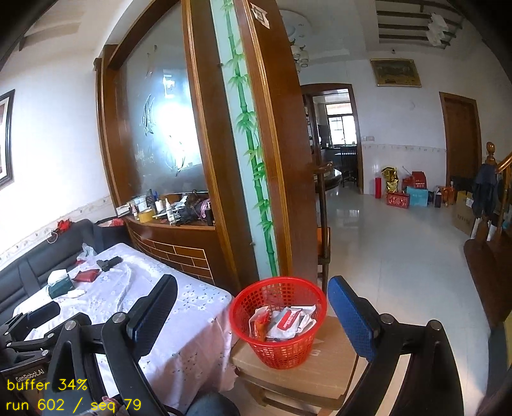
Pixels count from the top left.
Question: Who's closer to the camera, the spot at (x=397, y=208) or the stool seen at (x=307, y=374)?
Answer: The stool seen at (x=307, y=374)

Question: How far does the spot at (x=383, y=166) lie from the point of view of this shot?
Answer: 312.7 cm

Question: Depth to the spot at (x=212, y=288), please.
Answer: 54.1 cm

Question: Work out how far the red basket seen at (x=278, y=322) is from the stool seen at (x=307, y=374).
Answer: 17.2 cm

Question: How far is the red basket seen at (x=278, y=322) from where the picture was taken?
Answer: 40.2 cm

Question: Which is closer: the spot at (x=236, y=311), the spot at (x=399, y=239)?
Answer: The spot at (x=236, y=311)

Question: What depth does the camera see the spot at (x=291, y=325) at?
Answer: 37.0 cm

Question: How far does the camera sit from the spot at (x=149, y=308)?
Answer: 8.0 cm

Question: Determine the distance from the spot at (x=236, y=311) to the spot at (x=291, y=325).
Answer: 12.8 cm

